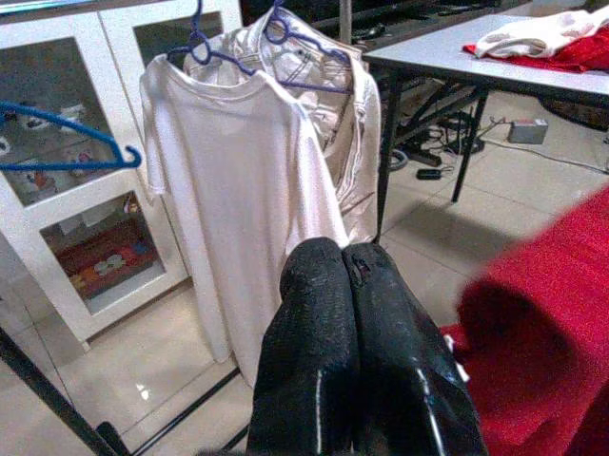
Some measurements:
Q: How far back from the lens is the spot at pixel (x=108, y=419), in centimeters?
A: 95 cm
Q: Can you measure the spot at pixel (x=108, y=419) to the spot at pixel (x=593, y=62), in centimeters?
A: 133 cm
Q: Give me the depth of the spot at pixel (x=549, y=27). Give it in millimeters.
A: 788 mm
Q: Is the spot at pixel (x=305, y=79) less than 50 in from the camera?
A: yes
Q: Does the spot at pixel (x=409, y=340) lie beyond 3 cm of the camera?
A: yes
